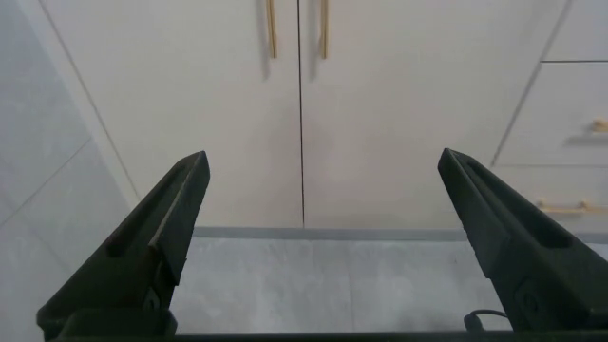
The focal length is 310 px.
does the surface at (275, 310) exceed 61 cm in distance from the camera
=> yes
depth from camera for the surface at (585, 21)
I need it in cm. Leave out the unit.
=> 49.5
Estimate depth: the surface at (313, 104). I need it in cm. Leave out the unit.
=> 59.0
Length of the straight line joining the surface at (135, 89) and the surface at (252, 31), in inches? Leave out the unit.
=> 9.8
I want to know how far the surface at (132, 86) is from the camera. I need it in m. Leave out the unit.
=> 0.562
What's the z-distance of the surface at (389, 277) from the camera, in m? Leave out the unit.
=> 0.846
